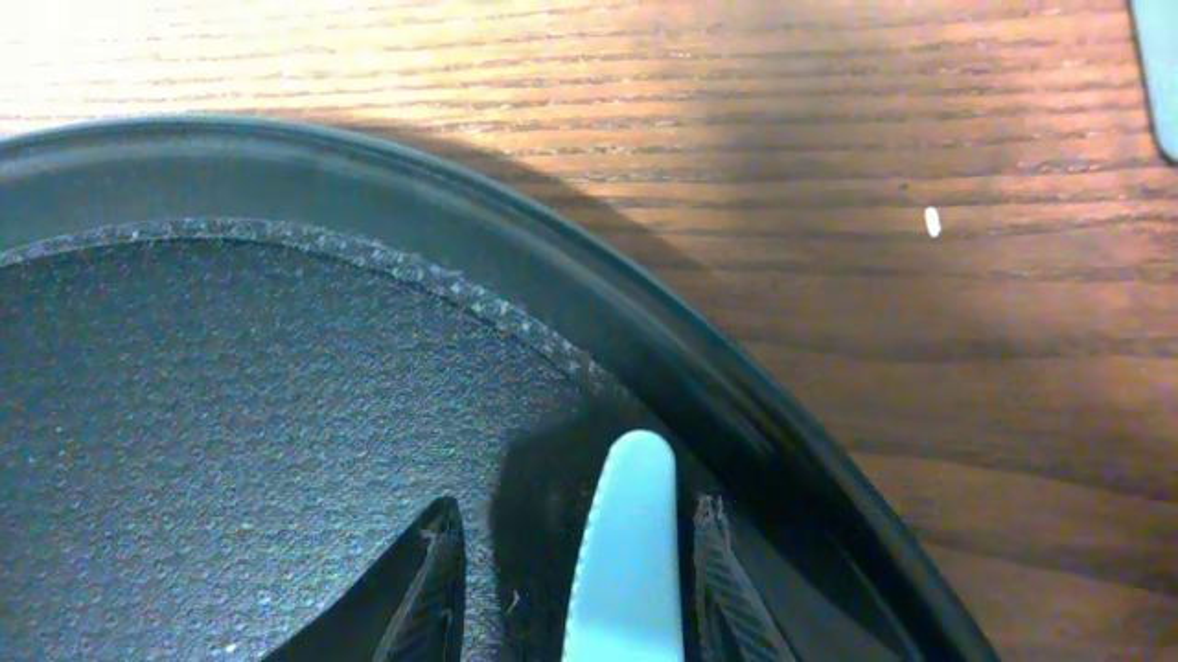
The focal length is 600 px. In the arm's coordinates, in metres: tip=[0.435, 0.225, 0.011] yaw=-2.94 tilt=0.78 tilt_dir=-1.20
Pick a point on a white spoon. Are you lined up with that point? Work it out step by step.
White spoon: at (626, 550)
Spot straight below the gripper: (582, 547)
Offset right in the image ≈ 0.008 m
Offset up in the image ≈ -0.001 m
Image right, in the arm's axes = (cos(yaw), sin(yaw)) = (cos(-2.94), sin(-2.94)) = (-0.980, -0.200)
Image up, in the arm's axes = (-sin(yaw), cos(yaw)) = (0.200, -0.980)
Move = offset right × image right + offset up × image up = 0.008 × (-0.980, -0.200) + (-0.001) × (0.200, -0.980) = (-0.008, -0.001) m
Goal = tip + move = (0.435, 0.225) + (-0.008, -0.001) = (0.427, 0.224) m
Distance to move = √((-0.008)² + (-0.001)²) = 0.008 m
Lined up (within 0.02 m)? 0.008 < 0.02, so yes
